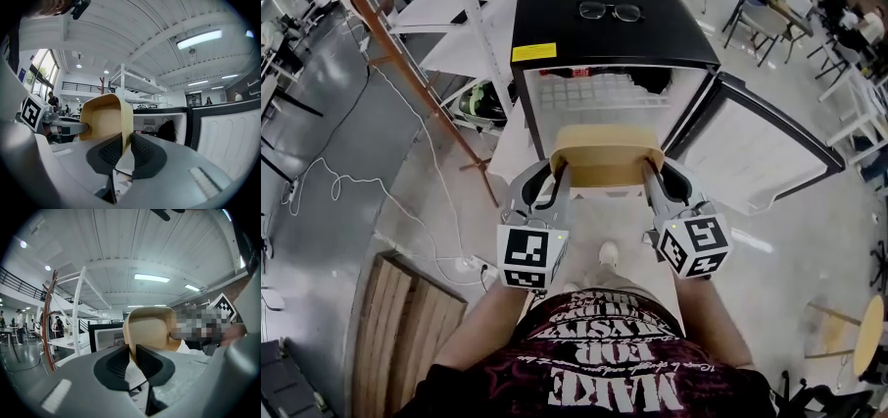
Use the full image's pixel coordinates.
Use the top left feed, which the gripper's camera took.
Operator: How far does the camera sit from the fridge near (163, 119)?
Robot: approx. 413 mm
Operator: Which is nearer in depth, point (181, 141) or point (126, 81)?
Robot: point (181, 141)
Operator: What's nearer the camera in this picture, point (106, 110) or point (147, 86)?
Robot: point (106, 110)
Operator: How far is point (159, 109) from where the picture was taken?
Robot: approx. 250 mm
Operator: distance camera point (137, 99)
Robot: approx. 1061 mm
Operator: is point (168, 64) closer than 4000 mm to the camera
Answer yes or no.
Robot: yes
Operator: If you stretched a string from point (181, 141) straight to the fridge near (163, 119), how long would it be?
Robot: approx. 220 mm
